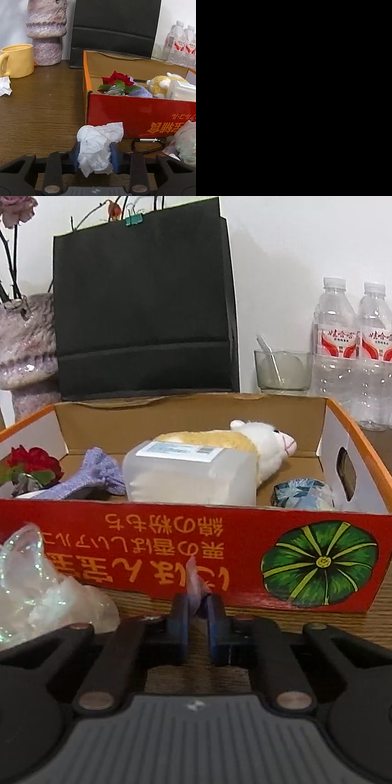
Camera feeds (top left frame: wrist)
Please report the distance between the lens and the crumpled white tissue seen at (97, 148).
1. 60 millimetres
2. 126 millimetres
2.

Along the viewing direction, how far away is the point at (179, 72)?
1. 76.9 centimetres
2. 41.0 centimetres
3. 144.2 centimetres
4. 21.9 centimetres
2.

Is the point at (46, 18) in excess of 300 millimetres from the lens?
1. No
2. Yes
2.

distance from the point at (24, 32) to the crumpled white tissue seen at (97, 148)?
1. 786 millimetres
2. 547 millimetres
2.

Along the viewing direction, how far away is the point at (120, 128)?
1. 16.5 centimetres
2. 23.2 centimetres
1.

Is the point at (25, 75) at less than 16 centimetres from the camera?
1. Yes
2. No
2.

